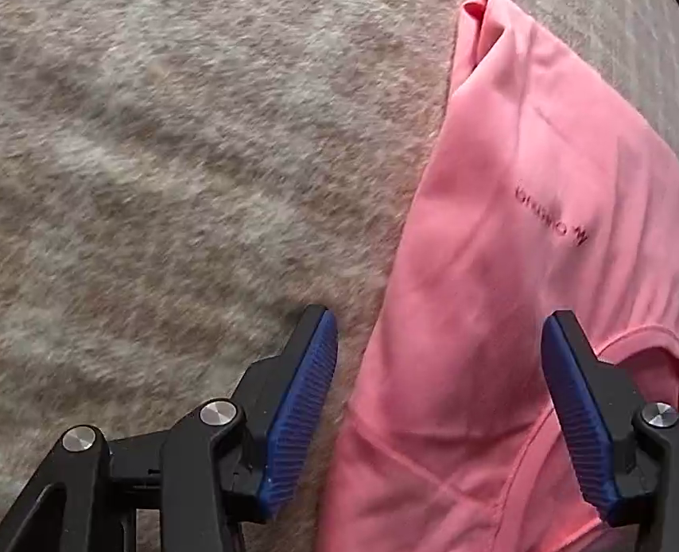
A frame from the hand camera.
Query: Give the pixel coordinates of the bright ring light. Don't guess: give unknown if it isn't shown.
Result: unknown
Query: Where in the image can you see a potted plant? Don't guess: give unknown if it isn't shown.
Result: unknown
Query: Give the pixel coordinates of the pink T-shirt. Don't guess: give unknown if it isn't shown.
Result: (532,297)
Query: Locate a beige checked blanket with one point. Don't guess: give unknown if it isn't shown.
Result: (102,27)
